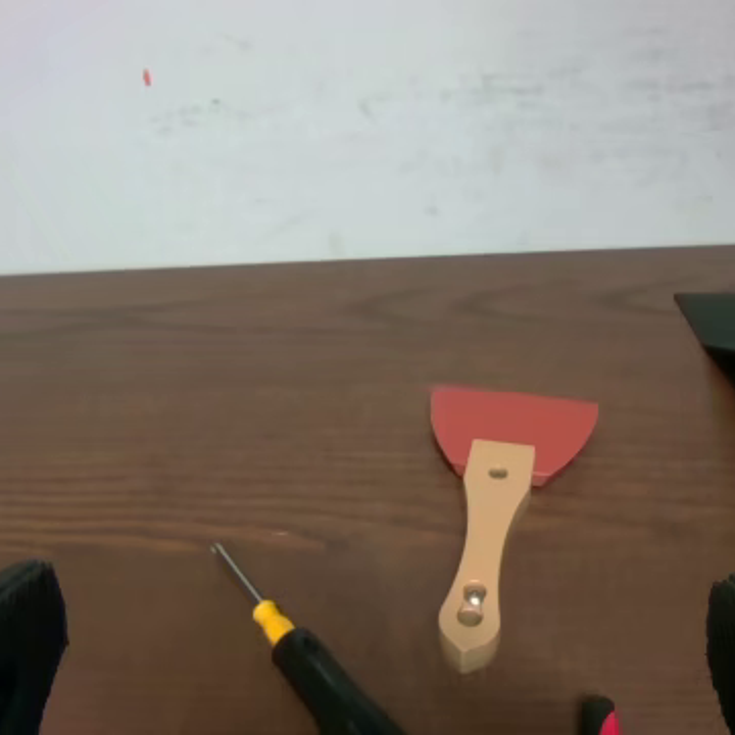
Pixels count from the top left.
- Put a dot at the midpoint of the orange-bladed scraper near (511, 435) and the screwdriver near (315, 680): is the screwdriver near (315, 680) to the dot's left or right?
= left
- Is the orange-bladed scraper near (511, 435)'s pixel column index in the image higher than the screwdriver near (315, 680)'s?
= yes
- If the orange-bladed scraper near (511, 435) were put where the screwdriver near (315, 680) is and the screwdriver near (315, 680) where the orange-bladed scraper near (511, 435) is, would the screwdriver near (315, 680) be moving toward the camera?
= no
